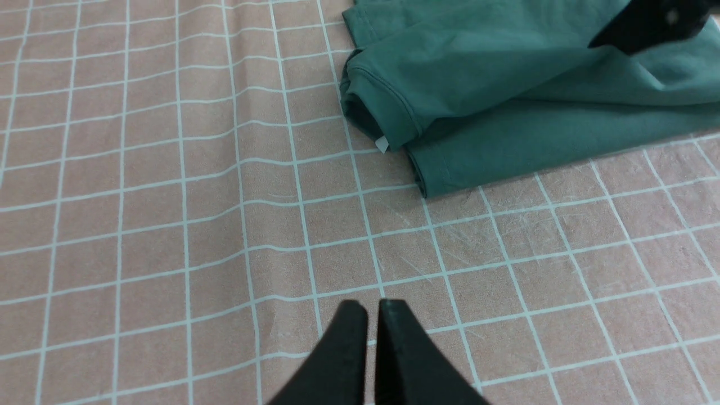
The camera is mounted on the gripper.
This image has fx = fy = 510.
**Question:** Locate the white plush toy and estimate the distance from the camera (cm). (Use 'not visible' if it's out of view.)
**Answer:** not visible

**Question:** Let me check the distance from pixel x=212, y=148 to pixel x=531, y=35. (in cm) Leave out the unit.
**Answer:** 30.0

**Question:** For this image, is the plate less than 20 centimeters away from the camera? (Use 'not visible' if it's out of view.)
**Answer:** not visible

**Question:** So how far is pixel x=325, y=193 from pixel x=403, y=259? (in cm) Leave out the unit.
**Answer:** 8.4

